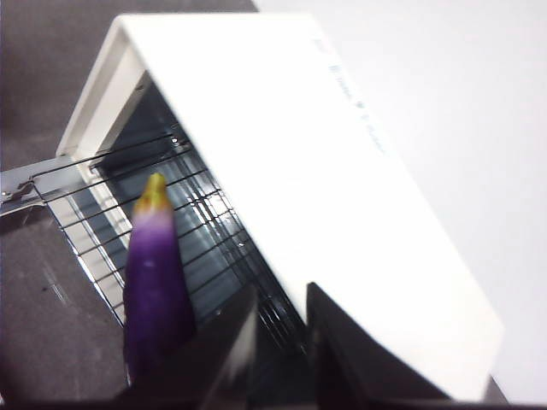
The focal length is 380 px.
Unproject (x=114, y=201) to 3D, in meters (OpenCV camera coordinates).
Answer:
(-0.150, -0.002, 0.351)

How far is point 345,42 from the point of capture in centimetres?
61.8

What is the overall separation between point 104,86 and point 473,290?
1.125 feet

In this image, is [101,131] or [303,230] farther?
[101,131]

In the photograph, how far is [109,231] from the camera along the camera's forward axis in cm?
35.3

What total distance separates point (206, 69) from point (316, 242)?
13.2 cm

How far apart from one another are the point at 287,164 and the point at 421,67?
0.40 m

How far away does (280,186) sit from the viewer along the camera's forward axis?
0.814 ft

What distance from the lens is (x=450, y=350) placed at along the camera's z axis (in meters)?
0.29

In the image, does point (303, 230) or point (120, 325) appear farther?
point (120, 325)

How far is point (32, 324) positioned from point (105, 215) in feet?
0.34

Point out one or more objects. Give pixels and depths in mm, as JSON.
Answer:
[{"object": "oven", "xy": [283, 128], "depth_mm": 273}, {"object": "eggplant", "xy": [153, 268], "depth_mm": 216}]

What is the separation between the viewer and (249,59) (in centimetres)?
28.0

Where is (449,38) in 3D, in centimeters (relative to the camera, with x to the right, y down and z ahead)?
(23.0, -22.5, 52.5)

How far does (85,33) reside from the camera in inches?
17.71

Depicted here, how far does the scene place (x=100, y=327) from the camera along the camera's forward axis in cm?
33.7

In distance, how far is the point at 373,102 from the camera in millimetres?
628

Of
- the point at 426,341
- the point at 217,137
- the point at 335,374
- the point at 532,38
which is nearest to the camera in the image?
the point at 335,374
